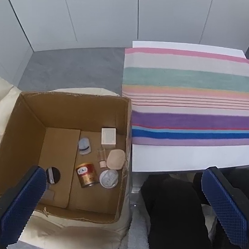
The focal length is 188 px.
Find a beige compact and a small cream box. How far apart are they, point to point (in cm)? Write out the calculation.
Beige compact: pixel (116, 159), depth ≈ 54.6 cm
Small cream box: pixel (109, 136), depth ≈ 55.9 cm
Difference across the image ≈ 7.1 cm
Depth difference = 55.9 - 54.6 = 1.3 cm
Straight-line distance = √(difference across the image² + depth difference²) = √(7.1² + 1.3²) = 7.2 cm
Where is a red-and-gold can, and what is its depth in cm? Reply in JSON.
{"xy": [87, 174], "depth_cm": 49.8}
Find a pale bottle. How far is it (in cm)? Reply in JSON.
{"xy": [84, 146], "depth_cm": 57.7}
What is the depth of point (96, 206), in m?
0.497
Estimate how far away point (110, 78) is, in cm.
123.9
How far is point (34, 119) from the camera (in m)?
0.486
